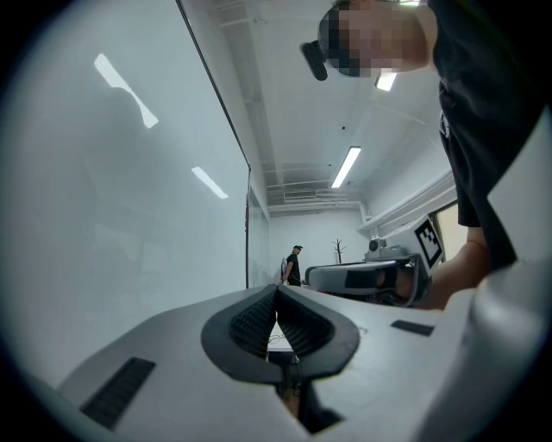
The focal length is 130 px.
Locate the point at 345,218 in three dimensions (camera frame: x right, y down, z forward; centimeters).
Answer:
(220.2, -7.0, 382.5)

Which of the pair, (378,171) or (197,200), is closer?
(197,200)

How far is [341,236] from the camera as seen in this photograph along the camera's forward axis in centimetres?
366.3

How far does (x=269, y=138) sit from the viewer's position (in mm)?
2347

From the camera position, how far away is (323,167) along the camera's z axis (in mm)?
3112

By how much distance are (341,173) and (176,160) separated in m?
2.828

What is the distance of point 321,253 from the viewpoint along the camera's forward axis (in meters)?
3.544

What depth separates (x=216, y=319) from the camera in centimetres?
5.6

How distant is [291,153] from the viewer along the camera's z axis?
8.807 feet

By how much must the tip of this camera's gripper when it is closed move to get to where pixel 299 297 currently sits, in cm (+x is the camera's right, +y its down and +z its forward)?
(0.9, 0.2, -2.4)

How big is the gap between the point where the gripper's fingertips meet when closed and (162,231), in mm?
181

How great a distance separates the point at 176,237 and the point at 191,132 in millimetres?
208

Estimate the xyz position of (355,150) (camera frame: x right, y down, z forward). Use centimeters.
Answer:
(132.6, -116.8, 180.4)

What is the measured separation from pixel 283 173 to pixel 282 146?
849 millimetres

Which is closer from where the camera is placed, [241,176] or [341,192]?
[241,176]

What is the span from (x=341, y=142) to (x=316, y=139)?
0.541 m

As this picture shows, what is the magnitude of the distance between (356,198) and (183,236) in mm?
4534

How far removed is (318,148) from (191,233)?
303.1 centimetres

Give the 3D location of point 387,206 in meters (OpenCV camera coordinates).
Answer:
(2.936, -0.376, 2.789)

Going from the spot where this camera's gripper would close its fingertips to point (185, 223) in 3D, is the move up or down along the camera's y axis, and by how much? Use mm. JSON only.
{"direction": "up", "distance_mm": 50}

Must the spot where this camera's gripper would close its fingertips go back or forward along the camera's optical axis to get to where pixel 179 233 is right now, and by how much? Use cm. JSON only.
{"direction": "forward", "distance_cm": 7.8}

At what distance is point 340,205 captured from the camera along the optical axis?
369.1 centimetres

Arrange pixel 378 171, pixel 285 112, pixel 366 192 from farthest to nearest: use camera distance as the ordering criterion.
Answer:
pixel 366 192, pixel 378 171, pixel 285 112

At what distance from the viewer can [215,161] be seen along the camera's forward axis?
1.010ft

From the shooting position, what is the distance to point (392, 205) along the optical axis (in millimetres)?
2644

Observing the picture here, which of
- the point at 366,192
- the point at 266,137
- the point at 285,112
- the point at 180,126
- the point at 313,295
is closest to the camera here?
the point at 313,295
